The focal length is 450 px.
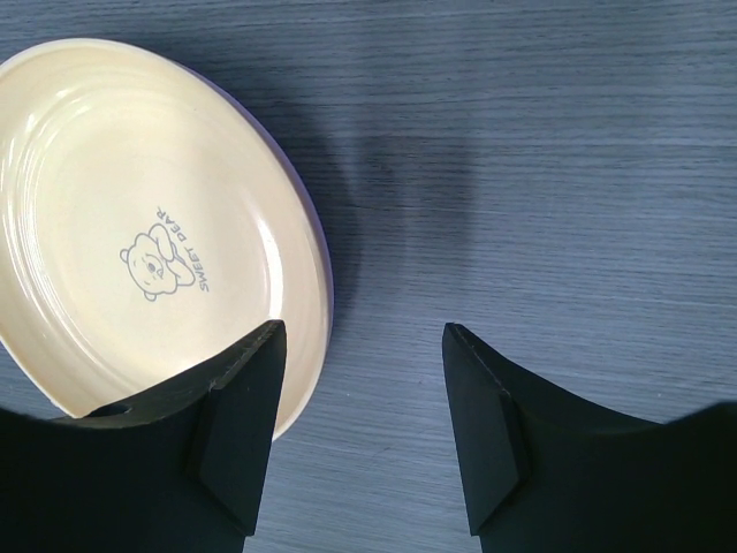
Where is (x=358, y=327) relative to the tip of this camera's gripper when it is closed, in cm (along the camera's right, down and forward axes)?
(-0.3, 0.8, 7.5)

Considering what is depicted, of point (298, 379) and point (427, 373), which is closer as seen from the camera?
point (298, 379)

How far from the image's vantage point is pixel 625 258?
7.34 inches

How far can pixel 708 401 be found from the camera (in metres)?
0.198

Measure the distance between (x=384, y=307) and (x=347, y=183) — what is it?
0.061 m

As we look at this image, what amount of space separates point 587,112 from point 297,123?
4.67 inches

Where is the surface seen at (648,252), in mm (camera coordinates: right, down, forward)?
(114, -9, 184)

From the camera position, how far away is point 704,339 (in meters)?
0.190

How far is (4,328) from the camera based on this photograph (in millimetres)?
234

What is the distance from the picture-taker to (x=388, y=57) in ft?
0.595

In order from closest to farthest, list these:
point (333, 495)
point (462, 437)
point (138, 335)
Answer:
point (462, 437) < point (138, 335) < point (333, 495)

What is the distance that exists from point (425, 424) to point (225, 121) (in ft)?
0.567

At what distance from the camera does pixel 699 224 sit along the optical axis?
0.578 feet

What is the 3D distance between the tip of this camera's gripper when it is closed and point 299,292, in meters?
0.058

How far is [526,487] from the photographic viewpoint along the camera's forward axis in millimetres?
71

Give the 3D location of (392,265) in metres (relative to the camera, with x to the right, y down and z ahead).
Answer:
(0.010, -0.005, 0.210)

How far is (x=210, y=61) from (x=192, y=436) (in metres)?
0.178

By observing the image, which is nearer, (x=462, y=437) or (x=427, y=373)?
(x=462, y=437)

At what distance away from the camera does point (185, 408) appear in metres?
0.075

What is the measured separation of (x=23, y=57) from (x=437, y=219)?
177 millimetres

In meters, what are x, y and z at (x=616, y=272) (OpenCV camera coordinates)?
(0.104, -0.001, 0.189)

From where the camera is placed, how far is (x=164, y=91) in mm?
180

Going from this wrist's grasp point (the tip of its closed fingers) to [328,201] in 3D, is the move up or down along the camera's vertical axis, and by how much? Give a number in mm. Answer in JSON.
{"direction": "up", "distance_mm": 52}

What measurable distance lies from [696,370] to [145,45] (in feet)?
0.931

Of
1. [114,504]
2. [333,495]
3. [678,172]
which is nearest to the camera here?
[114,504]

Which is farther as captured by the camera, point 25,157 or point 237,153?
point 25,157

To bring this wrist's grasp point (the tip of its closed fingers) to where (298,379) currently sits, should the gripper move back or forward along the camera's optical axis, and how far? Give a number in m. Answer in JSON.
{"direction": "forward", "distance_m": 0.052}
